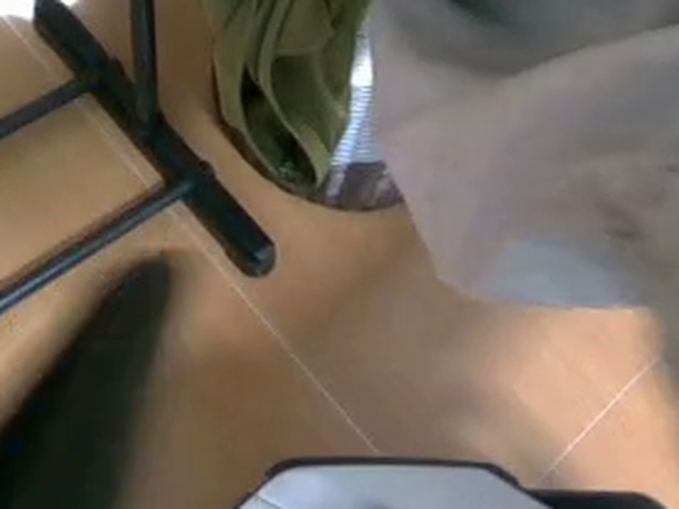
Question: Figure out whether the surface at (148, 52) or the surface at (584, 397) is nearer the camera.
Answer: The surface at (148, 52)

Question: Figure out whether the surface at (175, 116) or the surface at (6, 347) is nearer the camera.
Answer: The surface at (6, 347)

Question: camera to the surface at (357, 367) distance pls
Answer: 0.831 metres

Question: Give me the depth of the surface at (360, 281).
Answer: 0.867 metres

Question: What's the camera's distance to the surface at (557, 473)?
Answer: 0.831 metres

Question: Please determine how far apart the surface at (360, 281) and the surface at (357, 367) are.
Answer: 0.096 metres

Question: I'm wondering how far the surface at (557, 473) is from the surface at (148, 52).
Answer: 0.591 metres

Question: Taking depth into account, what's the distance between the surface at (6, 347) and the surface at (584, 397)?
Answer: 0.607 metres

